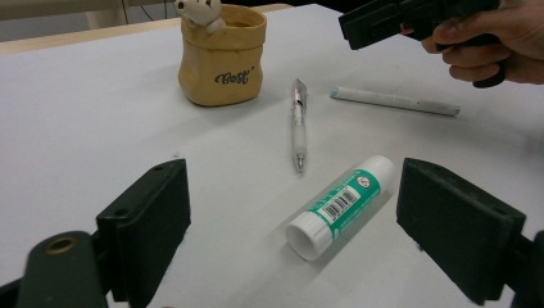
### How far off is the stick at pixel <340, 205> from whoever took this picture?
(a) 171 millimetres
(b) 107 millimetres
a

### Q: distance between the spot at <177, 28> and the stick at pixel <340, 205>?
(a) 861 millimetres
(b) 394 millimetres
b

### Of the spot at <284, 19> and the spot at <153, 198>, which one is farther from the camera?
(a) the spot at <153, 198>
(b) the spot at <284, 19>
b

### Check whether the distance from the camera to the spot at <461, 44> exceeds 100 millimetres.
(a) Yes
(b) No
a

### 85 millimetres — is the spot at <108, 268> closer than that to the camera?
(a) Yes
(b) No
a

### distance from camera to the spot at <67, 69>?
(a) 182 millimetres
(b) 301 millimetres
b

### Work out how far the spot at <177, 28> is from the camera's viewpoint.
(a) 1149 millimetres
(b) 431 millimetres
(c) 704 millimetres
b

